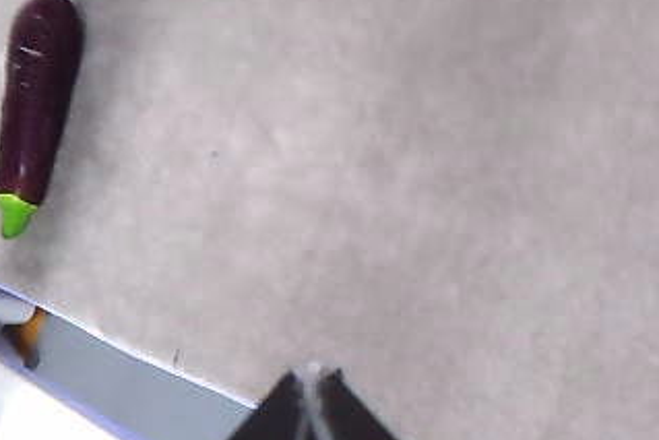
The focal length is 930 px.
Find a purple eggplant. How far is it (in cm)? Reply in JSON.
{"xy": [34, 110], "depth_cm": 62.4}
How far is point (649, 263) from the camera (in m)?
0.366
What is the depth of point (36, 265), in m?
0.621
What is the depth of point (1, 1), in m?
0.745
